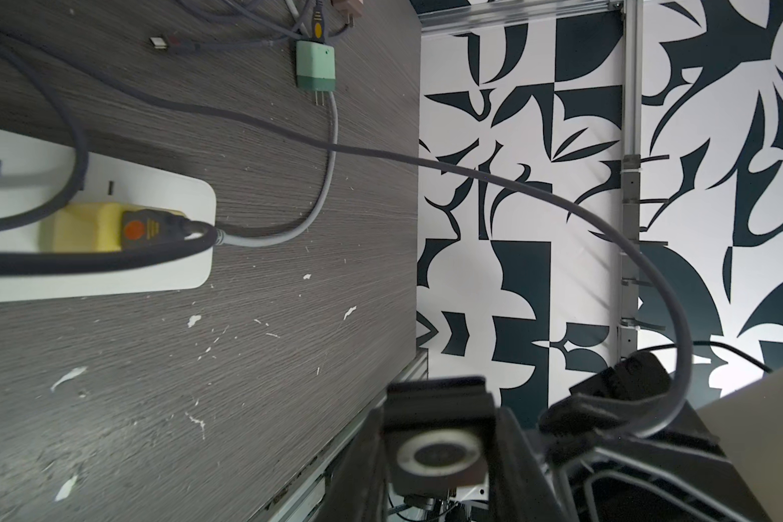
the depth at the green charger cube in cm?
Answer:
Roughly 36.2 centimeters
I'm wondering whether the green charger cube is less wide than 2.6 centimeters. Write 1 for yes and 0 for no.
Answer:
0
